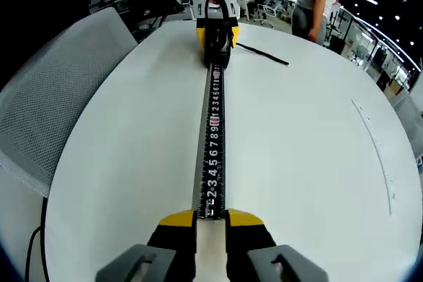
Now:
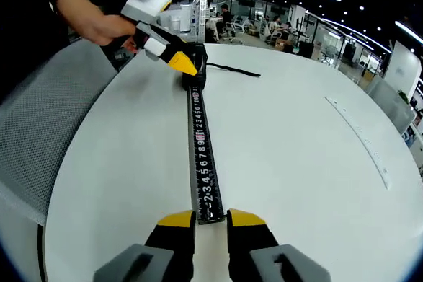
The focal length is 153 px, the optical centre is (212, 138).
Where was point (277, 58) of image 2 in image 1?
[308, 49]
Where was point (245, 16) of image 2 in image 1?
[278, 1]
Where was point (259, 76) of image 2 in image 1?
[286, 65]
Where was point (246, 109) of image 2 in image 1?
[268, 98]
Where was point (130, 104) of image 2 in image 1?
[147, 78]
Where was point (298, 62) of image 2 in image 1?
[328, 57]
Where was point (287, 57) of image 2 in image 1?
[317, 49]
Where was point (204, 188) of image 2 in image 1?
[209, 182]
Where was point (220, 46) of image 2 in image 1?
[250, 27]
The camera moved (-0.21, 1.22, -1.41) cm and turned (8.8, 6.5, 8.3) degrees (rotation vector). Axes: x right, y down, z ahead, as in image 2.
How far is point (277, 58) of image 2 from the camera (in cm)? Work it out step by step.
In image 1: (308, 49)
Lens distortion: too large to triangulate
Depth by eye ≈ 51.3 cm
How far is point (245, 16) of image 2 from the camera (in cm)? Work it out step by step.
In image 1: (278, 1)
Lens distortion: too large to triangulate
Depth by eye ≈ 410.5 cm
